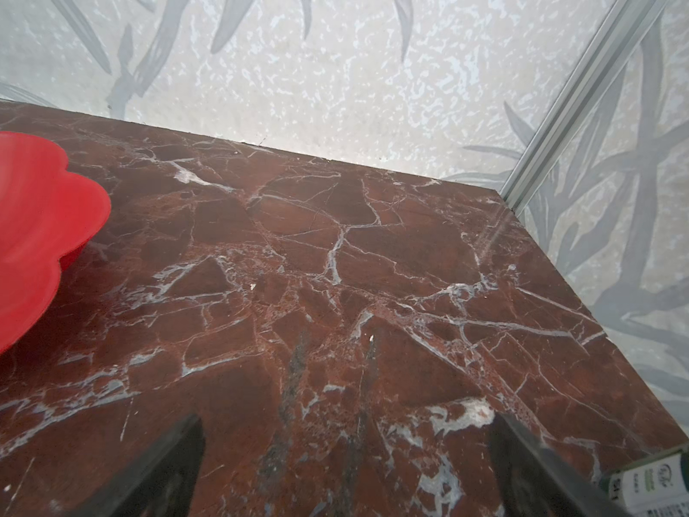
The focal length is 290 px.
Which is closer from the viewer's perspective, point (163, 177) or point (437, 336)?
point (437, 336)

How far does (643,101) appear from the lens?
33.4 cm

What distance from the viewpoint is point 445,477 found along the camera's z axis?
6.71 inches

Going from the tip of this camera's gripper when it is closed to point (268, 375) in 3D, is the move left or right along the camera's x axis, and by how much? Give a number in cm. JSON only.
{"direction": "left", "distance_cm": 4.8}

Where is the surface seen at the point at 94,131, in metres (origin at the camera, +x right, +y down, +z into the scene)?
(-0.294, -0.140, 0.342)

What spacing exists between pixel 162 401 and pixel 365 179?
325 millimetres

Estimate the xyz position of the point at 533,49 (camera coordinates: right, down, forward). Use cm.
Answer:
(24.5, -25.3, 38.0)

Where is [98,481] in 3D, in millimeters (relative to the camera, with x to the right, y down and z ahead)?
(-116, 99, 137)

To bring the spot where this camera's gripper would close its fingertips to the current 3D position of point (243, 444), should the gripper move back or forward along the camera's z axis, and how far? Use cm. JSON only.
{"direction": "forward", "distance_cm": 6.6}

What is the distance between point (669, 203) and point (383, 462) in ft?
1.228

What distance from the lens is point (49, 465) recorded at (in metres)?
0.137

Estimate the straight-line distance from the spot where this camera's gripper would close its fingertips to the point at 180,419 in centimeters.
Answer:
11.7

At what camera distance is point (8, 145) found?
217 millimetres

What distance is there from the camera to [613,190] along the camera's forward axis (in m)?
0.354

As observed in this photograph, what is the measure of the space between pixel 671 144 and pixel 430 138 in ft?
0.848

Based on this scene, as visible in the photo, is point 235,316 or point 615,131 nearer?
point 235,316

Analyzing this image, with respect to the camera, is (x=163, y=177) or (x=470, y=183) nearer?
(x=163, y=177)

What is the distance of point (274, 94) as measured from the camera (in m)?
0.396

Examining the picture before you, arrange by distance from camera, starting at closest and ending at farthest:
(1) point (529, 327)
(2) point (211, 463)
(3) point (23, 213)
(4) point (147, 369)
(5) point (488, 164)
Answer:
1. (2) point (211, 463)
2. (4) point (147, 369)
3. (3) point (23, 213)
4. (1) point (529, 327)
5. (5) point (488, 164)

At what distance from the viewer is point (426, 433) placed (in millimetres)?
185

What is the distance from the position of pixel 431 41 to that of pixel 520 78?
0.136 metres

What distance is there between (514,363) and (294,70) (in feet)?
1.304

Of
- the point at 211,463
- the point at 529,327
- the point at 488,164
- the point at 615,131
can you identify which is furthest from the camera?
the point at 488,164

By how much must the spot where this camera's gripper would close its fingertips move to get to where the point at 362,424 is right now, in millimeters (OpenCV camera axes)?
(12, 45, 87)

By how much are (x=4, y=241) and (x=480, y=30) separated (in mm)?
511

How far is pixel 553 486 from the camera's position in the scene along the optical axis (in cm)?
6.6

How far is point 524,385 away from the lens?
0.744 ft
